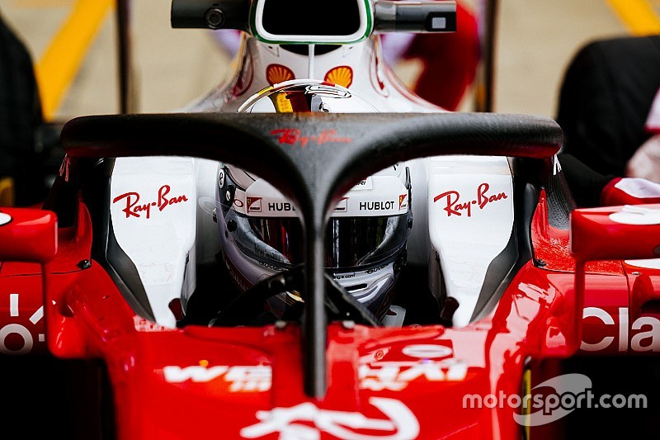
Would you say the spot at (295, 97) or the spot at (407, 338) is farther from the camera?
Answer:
The spot at (295, 97)
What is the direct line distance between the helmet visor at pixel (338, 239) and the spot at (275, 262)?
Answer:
0.3 ft
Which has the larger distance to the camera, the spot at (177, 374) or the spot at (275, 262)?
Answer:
The spot at (275, 262)
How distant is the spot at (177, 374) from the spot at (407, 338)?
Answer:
0.9 ft
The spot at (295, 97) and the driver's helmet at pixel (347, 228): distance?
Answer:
0.6 ft
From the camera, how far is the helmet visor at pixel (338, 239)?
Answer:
5.5 ft
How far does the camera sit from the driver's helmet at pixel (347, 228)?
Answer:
5.5 ft
